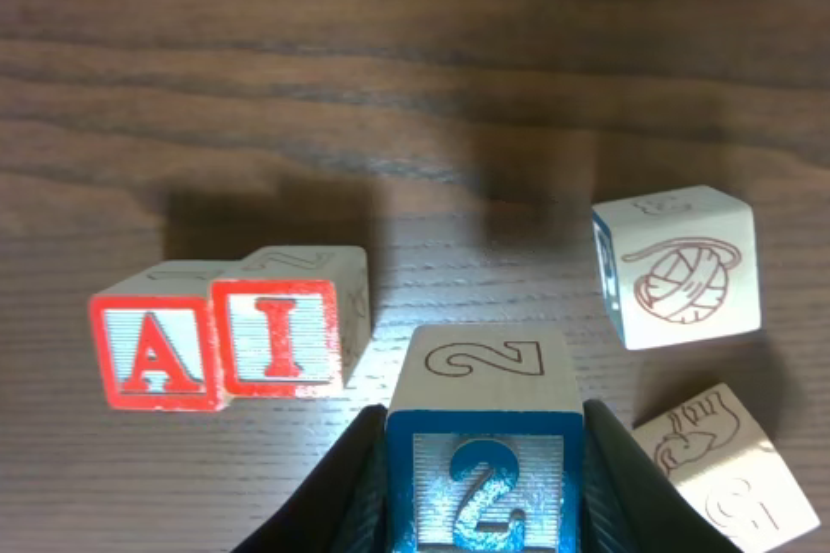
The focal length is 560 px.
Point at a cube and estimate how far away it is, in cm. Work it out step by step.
Location: (485, 410)
Opposite edges: (386, 437), (581, 439)
Size in pixels = sqrt((581 - 386)^2 + (439 - 437)^2) = 195 px
Physical size ≈ 2.8 cm
Distance = focal length * physical size / size in pixels = 560 * 2.8 / 195 = 8.0 cm
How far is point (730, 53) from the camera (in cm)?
13.7
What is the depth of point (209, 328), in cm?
12.9
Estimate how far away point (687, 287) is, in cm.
12.1
